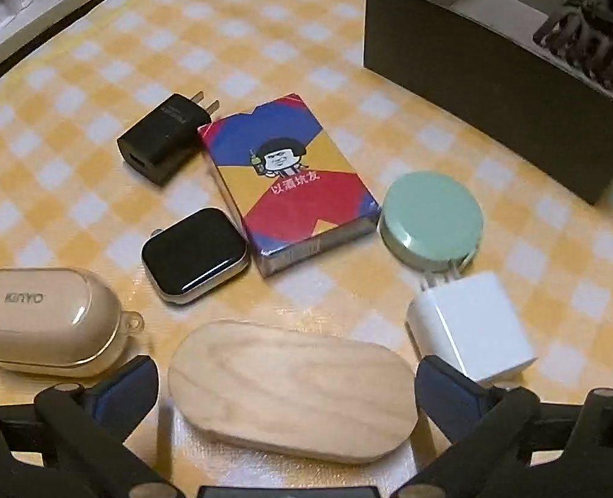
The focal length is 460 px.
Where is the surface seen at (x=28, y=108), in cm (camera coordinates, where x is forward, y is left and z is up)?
(25.1, 18.2, 9.4)

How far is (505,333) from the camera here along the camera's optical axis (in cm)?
15.9

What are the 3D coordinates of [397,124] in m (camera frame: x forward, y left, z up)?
(0.249, -0.052, 0.070)

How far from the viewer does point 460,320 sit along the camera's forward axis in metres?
0.16

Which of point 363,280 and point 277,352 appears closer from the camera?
point 277,352

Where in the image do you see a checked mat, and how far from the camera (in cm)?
(57,98), 25.4 cm

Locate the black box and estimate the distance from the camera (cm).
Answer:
(502, 89), 21.2 cm

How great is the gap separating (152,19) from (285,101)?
14.7 centimetres

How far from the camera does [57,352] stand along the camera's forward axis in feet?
0.49

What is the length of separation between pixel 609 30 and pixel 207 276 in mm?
316

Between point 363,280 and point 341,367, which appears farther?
point 363,280

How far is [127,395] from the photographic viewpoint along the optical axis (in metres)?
0.11

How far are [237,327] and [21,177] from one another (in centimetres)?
17.1

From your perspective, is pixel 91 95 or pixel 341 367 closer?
pixel 341 367

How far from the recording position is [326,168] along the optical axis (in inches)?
8.29

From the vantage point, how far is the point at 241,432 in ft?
0.47

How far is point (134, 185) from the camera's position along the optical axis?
22.7 centimetres

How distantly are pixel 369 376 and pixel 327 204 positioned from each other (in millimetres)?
80

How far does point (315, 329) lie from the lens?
0.19 metres
